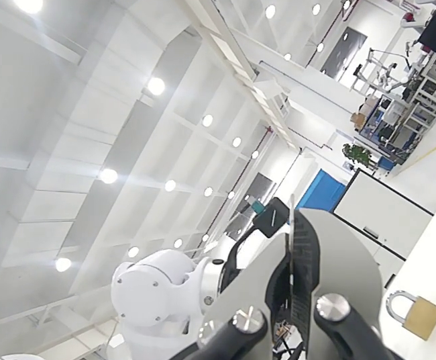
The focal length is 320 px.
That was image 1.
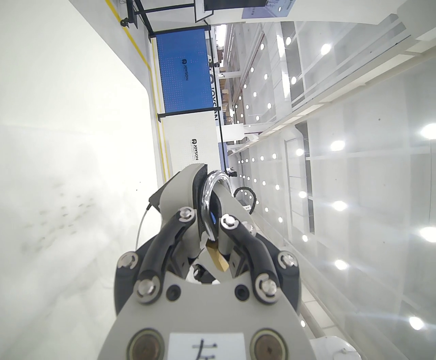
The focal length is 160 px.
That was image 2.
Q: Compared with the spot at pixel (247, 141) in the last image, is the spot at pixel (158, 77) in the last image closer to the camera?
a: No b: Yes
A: b
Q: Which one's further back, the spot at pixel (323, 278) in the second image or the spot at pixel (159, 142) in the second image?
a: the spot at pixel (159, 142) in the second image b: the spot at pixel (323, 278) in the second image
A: b
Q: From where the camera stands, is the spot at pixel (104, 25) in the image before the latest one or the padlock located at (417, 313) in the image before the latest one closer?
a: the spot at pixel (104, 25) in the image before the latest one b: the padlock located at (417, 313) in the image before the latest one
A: b
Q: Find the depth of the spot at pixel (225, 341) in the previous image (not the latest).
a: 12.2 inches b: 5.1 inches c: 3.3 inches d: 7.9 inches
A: c
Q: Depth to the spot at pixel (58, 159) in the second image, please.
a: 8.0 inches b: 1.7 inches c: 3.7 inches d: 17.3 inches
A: a
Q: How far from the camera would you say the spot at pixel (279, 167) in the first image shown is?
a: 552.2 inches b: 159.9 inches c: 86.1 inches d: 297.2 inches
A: d
